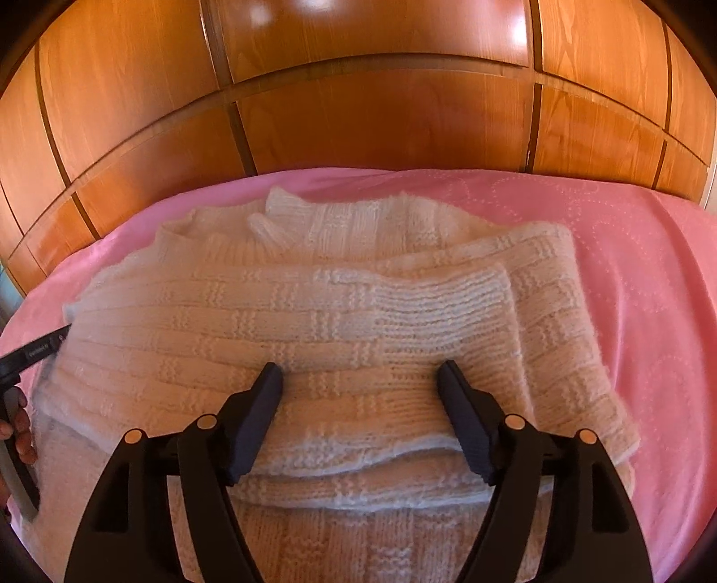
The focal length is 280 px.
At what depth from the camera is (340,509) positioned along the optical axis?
3.19 inches

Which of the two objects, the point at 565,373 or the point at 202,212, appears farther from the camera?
the point at 202,212

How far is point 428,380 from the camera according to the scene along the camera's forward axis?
10.9cm

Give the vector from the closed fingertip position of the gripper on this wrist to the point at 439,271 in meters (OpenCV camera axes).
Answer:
(0.040, -0.050, 0.005)

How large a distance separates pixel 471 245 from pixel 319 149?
0.861 ft

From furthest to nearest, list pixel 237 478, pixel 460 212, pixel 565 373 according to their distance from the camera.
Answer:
pixel 460 212 → pixel 565 373 → pixel 237 478

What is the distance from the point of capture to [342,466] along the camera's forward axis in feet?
0.293

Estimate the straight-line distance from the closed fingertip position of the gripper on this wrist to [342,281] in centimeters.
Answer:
4.6

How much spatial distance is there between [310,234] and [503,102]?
318mm

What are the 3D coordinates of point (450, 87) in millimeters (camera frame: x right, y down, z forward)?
(115, -259, 251)

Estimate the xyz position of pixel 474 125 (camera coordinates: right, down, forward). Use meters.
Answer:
(0.154, -0.226, 0.285)

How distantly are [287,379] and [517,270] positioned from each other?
0.122m

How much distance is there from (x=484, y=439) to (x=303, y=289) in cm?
10.5

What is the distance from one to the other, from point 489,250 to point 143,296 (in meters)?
0.227

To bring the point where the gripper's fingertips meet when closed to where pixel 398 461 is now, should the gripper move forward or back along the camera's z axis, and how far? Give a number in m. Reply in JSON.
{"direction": "back", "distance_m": 0.040}

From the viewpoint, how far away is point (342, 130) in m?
0.297

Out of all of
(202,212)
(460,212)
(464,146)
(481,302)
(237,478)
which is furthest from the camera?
(464,146)

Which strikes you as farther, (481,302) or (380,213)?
(380,213)

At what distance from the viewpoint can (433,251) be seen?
146mm

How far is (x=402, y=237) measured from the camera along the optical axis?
0.167 metres

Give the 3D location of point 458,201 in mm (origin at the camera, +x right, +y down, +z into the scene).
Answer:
(87, -84, 216)

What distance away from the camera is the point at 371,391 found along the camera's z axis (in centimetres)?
10.8

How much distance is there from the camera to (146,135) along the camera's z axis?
0.258m

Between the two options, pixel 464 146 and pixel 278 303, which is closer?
pixel 278 303

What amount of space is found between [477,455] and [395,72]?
35.9 cm

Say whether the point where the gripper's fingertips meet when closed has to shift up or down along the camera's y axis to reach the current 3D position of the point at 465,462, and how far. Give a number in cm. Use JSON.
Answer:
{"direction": "down", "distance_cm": 2.5}

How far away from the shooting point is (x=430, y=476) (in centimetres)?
8.4
